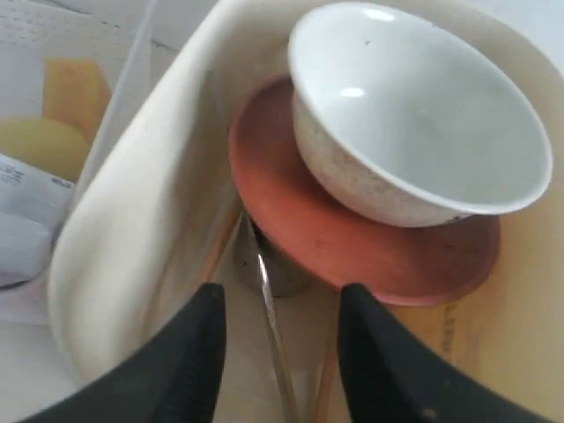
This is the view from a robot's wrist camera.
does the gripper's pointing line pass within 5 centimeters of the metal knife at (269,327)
No
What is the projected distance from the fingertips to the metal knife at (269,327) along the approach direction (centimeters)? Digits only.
12.5
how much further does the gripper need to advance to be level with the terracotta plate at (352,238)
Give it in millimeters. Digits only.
64
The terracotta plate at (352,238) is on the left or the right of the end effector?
right
